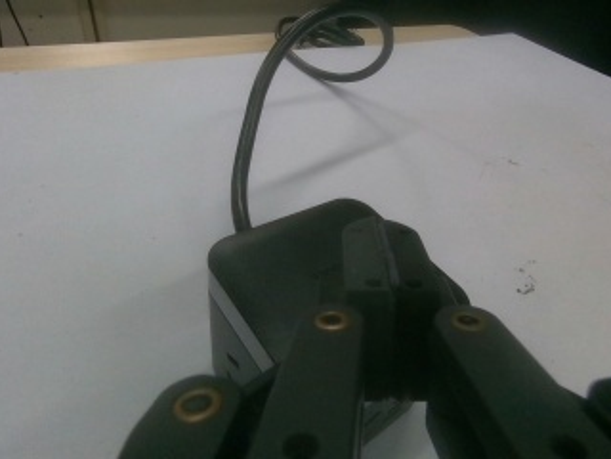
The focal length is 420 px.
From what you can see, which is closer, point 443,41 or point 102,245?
point 102,245

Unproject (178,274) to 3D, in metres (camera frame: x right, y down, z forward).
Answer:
(-0.055, 0.019, 0.185)

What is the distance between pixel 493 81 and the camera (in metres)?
0.414

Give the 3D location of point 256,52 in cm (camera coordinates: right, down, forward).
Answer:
(-4.7, -17.3, 40.9)

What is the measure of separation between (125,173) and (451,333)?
0.687ft

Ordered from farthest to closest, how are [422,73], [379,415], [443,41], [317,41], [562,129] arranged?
[443,41]
[317,41]
[422,73]
[562,129]
[379,415]

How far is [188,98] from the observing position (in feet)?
0.985

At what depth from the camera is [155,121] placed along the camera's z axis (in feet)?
0.895

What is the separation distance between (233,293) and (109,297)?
8.8 centimetres

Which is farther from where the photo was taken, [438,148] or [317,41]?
[317,41]

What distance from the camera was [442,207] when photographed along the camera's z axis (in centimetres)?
24.5

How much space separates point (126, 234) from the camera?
0.198 meters

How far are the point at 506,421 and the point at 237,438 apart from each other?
0.035 meters

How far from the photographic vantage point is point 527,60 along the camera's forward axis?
48.5cm

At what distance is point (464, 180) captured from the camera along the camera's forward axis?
0.883 ft

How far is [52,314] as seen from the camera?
16.4 cm

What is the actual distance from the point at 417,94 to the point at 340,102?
0.266 feet

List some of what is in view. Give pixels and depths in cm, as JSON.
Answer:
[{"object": "cube", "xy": [260, 274], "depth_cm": 11.3}]
